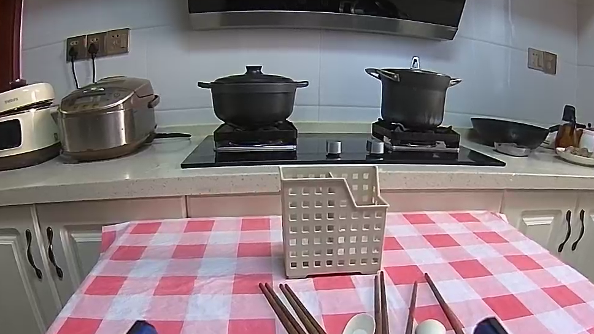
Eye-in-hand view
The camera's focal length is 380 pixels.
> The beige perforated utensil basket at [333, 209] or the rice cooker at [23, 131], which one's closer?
The beige perforated utensil basket
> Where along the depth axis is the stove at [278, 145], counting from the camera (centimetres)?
95.4 centimetres
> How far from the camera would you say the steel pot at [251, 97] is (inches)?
35.6 inches
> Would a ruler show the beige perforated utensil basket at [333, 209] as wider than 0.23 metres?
Nope
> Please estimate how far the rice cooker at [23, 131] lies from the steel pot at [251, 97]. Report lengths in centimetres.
67.9 centimetres
